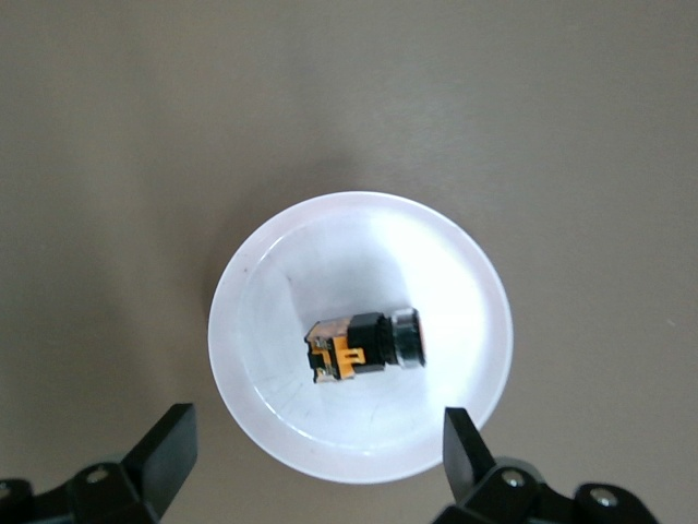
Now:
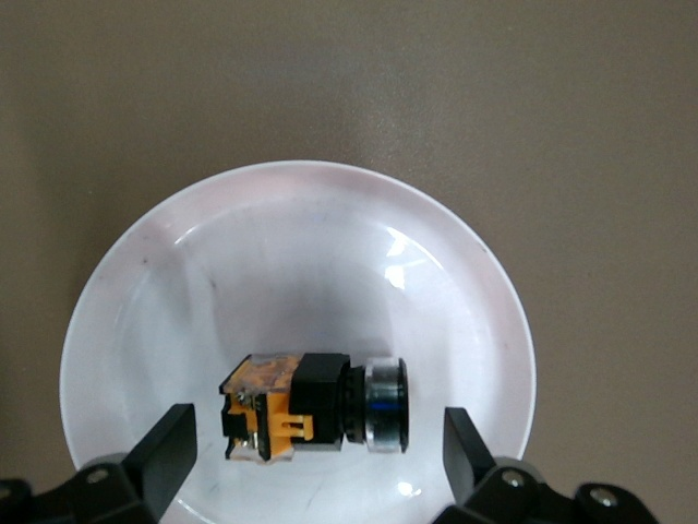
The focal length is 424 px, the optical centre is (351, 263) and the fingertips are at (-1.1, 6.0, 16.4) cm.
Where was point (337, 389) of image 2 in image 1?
[375, 331]
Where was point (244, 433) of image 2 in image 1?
[323, 366]
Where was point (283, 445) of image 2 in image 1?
[347, 369]
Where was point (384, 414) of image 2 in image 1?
[407, 343]
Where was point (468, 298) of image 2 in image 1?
[457, 264]
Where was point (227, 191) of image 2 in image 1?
[290, 219]
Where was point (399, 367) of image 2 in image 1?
[414, 314]
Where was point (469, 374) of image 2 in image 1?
[464, 314]
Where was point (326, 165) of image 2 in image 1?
[349, 193]
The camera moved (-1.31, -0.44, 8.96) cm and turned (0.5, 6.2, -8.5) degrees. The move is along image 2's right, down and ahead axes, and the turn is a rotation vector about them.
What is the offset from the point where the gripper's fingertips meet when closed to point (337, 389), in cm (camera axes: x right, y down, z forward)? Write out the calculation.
Match in image 1: (375, 331)
Lens distortion: small
Without the rotation = (375, 331) rotated by (-0.5, -6.2, 8.5) degrees = (319, 334)
Shift in y = 334 - 389 = -55 px
Pixels from centre = 334 - 263 = 71 px
Depth = (focal length * move down - pixels from centre * move ahead) / shift = (424 * (-0.44) - 71 * 8.96) / (-55) = (-186.56 - 636.16) / (-55) = -822.72 / (-55) = 15.0 cm
Right of the camera = (x - centre x) * depth / focal length = (337 - 351) * 15.0 / 424 = -0.5 cm
Down from the camera = (y - centre y) * depth / focal length = (389 - 263) * 15.0 / 424 = 4.5 cm
From the fingertips = (right, down, depth) - fingertips = (-0.5, 4.5, 15.0) - (-1.1, 6.0, 16.4) = (0.6, -1.5, -1.4) cm
Between the fingers? maybe
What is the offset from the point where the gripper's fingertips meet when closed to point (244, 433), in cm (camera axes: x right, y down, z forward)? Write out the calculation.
Match in image 1: (323, 366)
Lens distortion: small
Without the rotation = (323, 366) rotated by (-0.5, -6.2, 8.5) degrees = (261, 363)
Shift in y = 363 - 433 = -70 px
Pixels from centre = 363 - 263 = 100 px
Depth = (focal length * move down - pixels from centre * move ahead) / shift = (424 * (-0.44) - 100 * 8.96) / (-70) = (-186.56 - 896) / (-70) = -1082.56 / (-70) = 15.5 cm
Right of the camera = (x - centre x) * depth / focal length = (244 - 351) * 15.5 / 424 = -3.9 cm
Down from the camera = (y - centre y) * depth / focal length = (433 - 263) * 15.5 / 424 = 6.2 cm
From the fingertips = (right, down, depth) - fingertips = (-3.9, 6.2, 15.5) - (-1.1, 6.0, 16.4) = (-2.8, 0.2, -0.9) cm
Between the fingers? maybe
